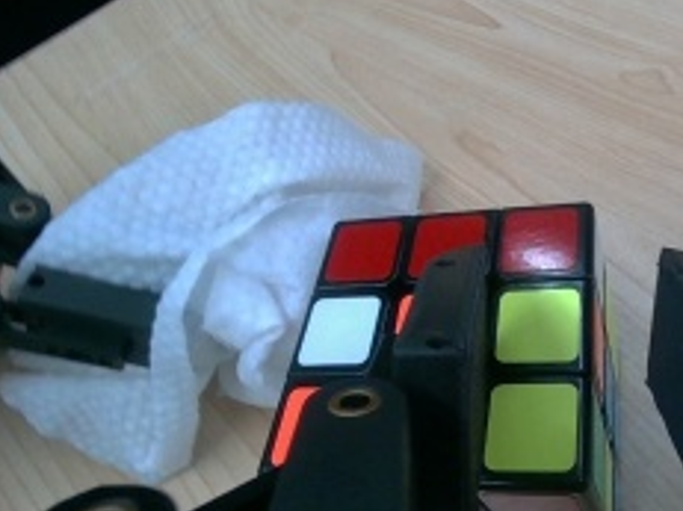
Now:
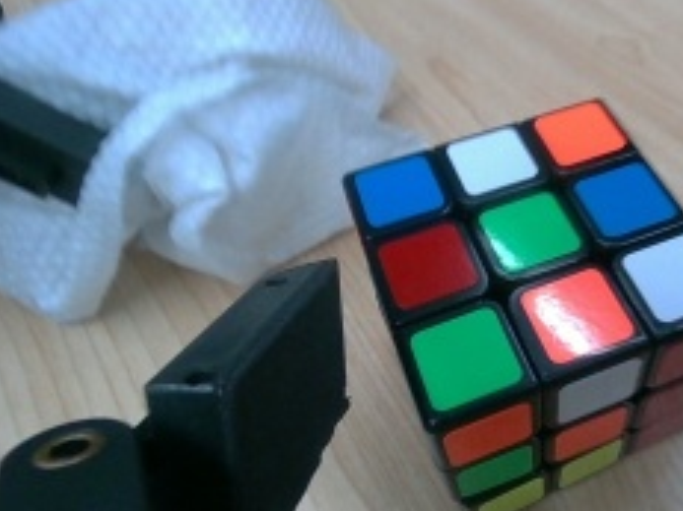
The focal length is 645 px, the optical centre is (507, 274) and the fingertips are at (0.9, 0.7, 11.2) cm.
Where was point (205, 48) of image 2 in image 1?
[239, 192]
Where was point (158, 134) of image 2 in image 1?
[201, 284]
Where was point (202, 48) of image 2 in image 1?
[236, 193]
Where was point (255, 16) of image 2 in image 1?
[279, 148]
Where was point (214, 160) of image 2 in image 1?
[265, 298]
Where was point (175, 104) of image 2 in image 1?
[210, 251]
